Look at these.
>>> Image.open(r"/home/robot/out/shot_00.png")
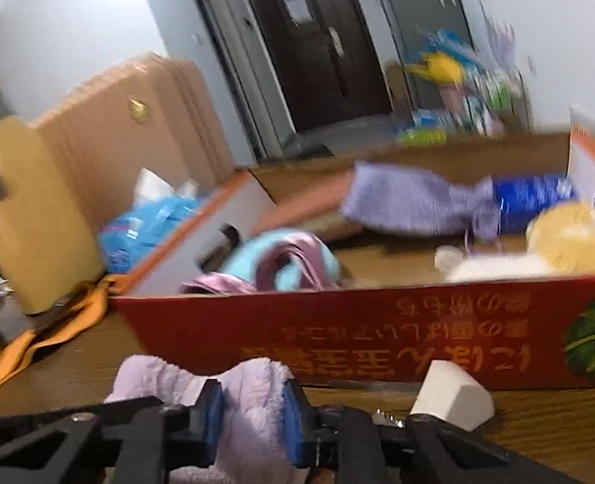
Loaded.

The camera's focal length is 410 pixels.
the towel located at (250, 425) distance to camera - 12.2 cm
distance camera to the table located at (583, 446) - 13.8 cm
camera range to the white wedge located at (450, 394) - 15.8 cm
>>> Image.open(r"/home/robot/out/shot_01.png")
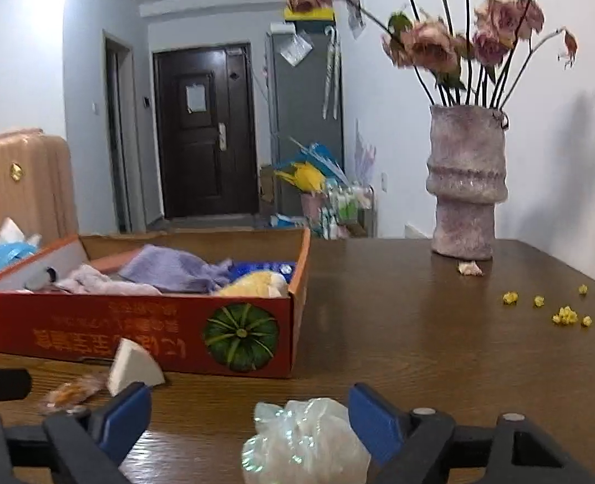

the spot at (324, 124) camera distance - 310.9 cm
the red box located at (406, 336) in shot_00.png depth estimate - 18.5 cm
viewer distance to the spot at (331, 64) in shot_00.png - 439.8 cm
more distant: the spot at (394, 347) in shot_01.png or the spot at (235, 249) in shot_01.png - The spot at (235, 249) in shot_01.png
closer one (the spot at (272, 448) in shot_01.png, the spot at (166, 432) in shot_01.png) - The spot at (272, 448) in shot_01.png
